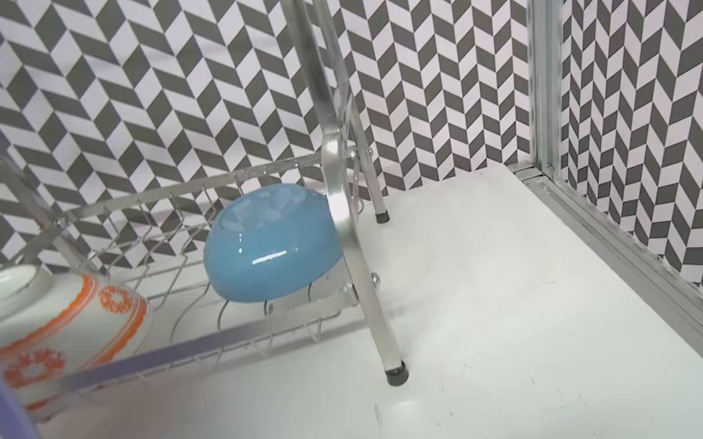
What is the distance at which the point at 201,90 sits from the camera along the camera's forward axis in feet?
1.639

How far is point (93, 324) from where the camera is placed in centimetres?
29.9

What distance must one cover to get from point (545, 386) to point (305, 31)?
0.255 metres

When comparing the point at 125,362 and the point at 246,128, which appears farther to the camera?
the point at 246,128

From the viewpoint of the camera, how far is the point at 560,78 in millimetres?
481

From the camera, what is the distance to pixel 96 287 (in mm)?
317

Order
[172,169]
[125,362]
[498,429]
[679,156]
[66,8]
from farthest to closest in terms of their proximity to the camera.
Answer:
[172,169] > [66,8] > [679,156] > [125,362] > [498,429]

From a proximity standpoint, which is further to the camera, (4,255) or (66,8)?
(4,255)

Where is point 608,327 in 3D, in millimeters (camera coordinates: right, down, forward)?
(195, 76, 256)

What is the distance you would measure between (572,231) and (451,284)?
155 millimetres

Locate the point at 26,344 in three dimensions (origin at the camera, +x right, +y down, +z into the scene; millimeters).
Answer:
(-182, 71, 284)

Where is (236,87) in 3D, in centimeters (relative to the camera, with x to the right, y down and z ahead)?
(-11.8, -13.5, 49.9)

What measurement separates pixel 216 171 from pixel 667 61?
500 millimetres

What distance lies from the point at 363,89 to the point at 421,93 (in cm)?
7.3

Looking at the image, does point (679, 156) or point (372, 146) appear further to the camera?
point (372, 146)

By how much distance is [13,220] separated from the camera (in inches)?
21.29

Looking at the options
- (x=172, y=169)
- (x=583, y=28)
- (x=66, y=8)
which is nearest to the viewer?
(x=583, y=28)

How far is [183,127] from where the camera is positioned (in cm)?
51.5

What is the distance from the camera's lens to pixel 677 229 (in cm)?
32.2

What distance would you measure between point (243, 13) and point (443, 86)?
23.0 centimetres

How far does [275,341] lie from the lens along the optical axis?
354 mm

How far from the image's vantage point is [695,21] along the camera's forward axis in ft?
0.877

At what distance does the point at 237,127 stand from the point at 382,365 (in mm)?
334
